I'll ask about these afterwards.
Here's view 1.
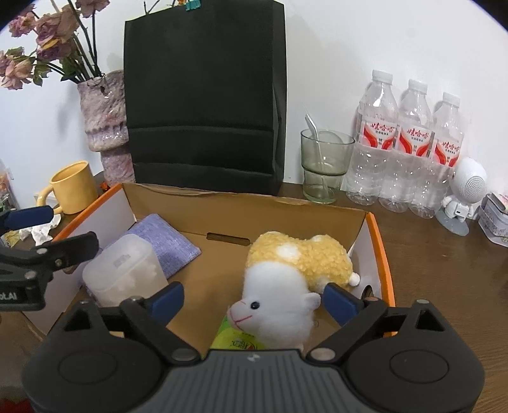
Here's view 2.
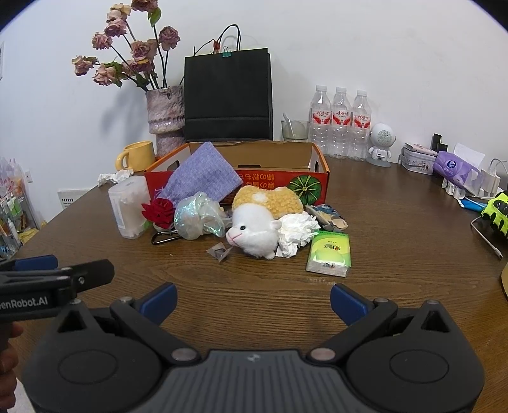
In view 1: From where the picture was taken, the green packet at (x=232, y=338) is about 17.4 cm away.
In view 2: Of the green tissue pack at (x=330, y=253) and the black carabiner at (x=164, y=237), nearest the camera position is the green tissue pack.
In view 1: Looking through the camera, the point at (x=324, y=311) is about 22.3 cm away.
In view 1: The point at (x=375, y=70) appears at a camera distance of 26.0 cm.
